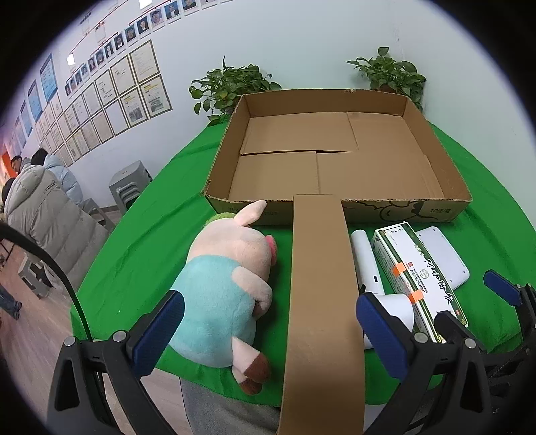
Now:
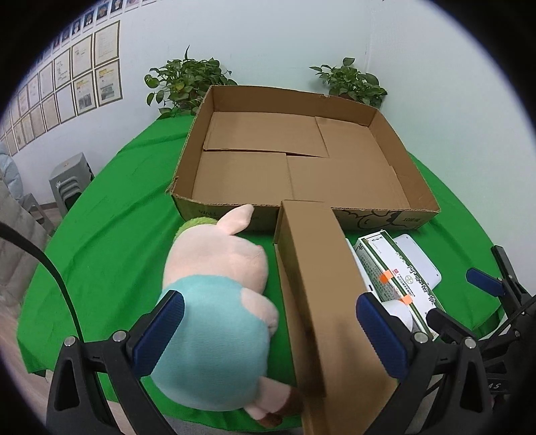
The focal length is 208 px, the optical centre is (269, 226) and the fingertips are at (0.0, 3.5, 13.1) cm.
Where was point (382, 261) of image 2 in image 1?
[396, 254]
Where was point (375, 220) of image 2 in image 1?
[398, 211]
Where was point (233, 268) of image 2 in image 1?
[235, 251]
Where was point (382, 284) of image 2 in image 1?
[395, 277]
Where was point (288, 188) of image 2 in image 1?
[315, 184]
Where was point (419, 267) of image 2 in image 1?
[441, 261]
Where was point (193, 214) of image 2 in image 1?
[223, 211]
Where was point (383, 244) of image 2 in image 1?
[402, 236]
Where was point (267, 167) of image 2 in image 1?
[295, 166]
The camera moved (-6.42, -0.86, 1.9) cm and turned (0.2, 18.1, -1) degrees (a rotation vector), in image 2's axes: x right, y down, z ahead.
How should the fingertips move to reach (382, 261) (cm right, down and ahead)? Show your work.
Match in image 1: (396, 254)
Lens distortion: noticeable, but triangulation still works here
Without the rotation = (396, 254) rotated by (-0.2, -18.1, 1) degrees = (318, 253)
Shift in x = 318 - 382 = -64 px
Pixels from centre = 318 - 269 = 49 px
Depth = (focal length * move right - pixels from centre * move ahead) / shift = (208 * (-6.42) - 49 * 1.9) / (-64) = (-1335.36 - 93.1) / (-64) = -1428.46 / (-64) = 22.3 cm
Right of the camera: about 13.6 cm
Down from the camera: about 4.3 cm
Offset = (right, down, depth) - fingertips = (13.6, 4.3, 22.3) - (0.0, 3.5, 13.1) = (13.6, 0.8, 9.2) cm
Would closing now pinch that exact spot? no
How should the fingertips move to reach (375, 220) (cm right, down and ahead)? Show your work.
Match in image 1: (398, 211)
Lens distortion: too large to triangulate
Depth: about 28.6 cm
Right of the camera: about 16.1 cm
Down from the camera: about -1.0 cm
Offset = (right, down, depth) - fingertips = (16.1, -1.0, 28.6) - (0.0, 3.5, 13.1) = (16.1, -4.5, 15.5) cm
Would closing now pinch that exact spot? no
